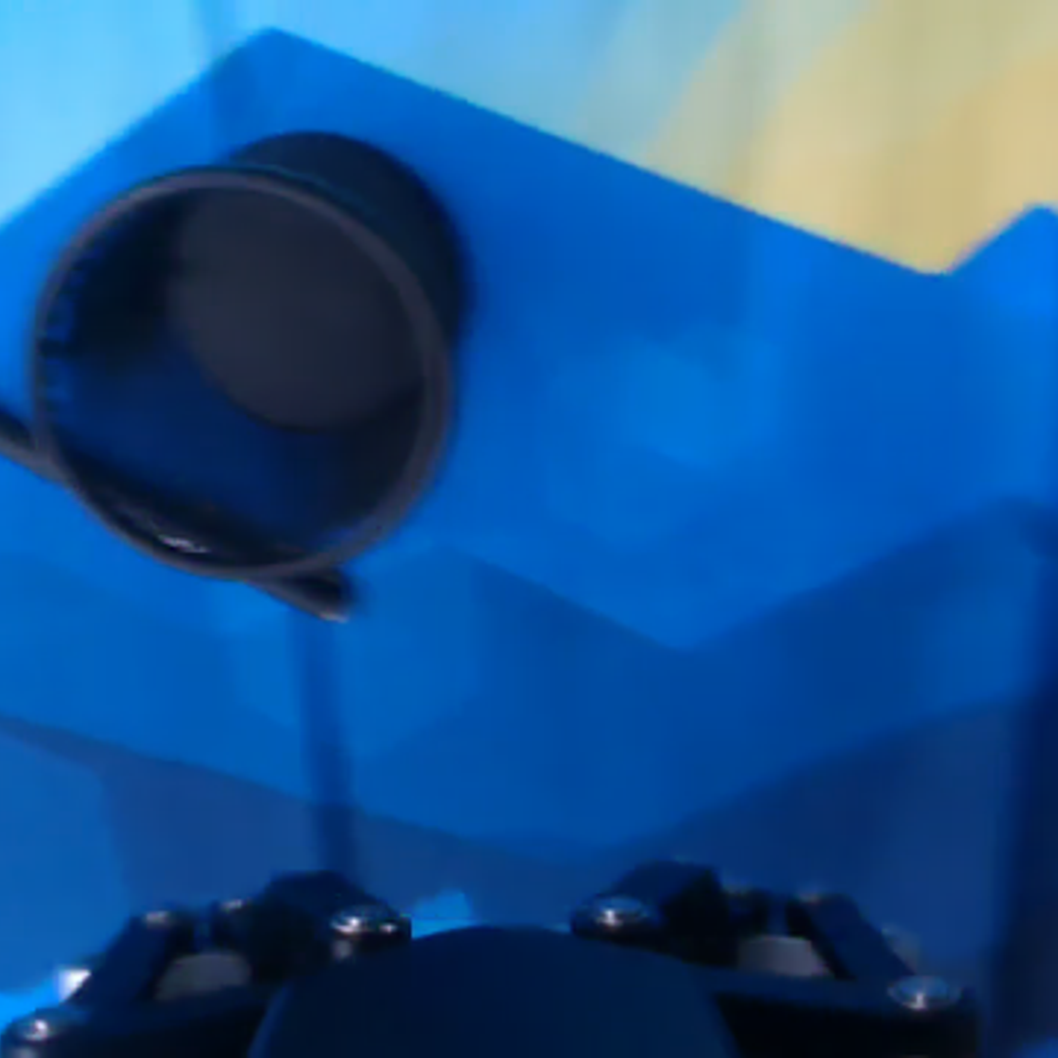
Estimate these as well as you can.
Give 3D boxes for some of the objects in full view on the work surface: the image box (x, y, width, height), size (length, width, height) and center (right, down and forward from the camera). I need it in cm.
black cup: [29, 132, 438, 450]; [8.9, 8.8, 9.3]; [-5.9, -4.6, 32.2] cm

